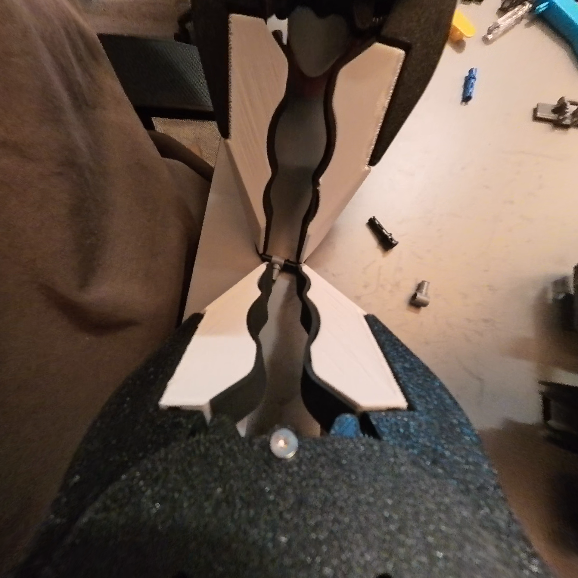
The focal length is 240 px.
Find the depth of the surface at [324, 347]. approximately 80 mm
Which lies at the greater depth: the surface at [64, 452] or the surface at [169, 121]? the surface at [169, 121]
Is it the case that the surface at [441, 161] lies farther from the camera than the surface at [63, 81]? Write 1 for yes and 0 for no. 1
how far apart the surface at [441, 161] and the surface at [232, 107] approximately 144 mm
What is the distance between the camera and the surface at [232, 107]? approximately 104 mm
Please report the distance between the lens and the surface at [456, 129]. approximately 171 mm
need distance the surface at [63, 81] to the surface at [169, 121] approximately 1145 mm
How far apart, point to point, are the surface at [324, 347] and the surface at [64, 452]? approximately 151 mm
